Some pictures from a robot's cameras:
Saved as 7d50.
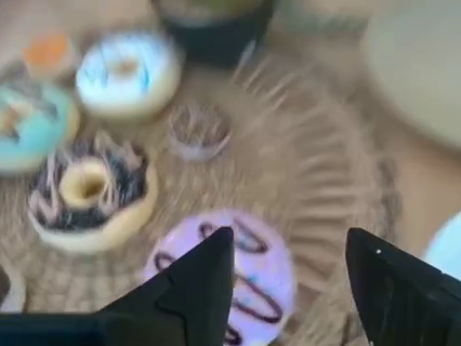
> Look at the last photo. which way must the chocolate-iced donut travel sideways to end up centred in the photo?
right
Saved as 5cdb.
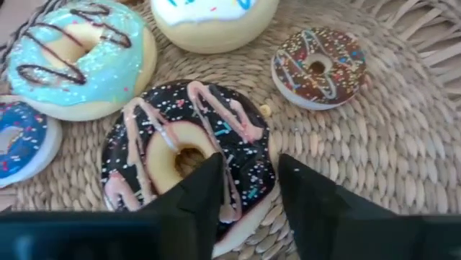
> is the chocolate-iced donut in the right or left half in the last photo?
right
